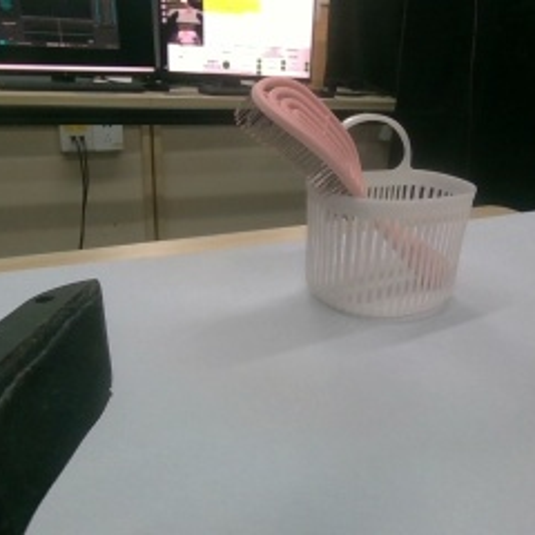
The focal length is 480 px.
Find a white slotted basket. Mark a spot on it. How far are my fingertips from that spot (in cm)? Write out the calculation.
Where the fingertips would meet: at (327, 295), depth ≈ 11.2 cm
White slotted basket: at (382, 237), depth ≈ 34.2 cm
Forward = object depth - fingertip depth = 34.2 - 11.2 = 23.0 cm
Right of the fingertips ≈ 6.1 cm
Down from the fingertips ≈ -2.7 cm
Total distance = √(forward² + right² + down²) = √(23.0² + 6.1² + (-2.7)²) = 23.9 cm
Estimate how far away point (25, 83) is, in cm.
149.3
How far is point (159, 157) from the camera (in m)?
1.497
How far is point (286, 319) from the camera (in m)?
0.361
